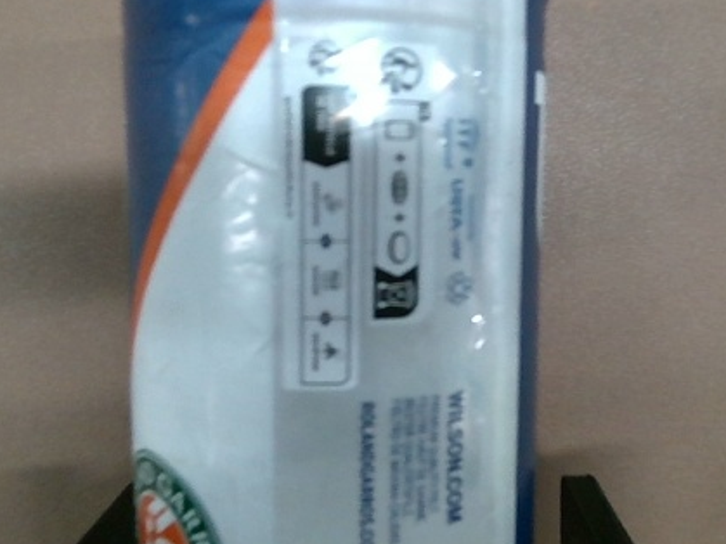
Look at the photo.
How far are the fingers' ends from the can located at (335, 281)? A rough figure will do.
3 in.
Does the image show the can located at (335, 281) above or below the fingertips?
Above.
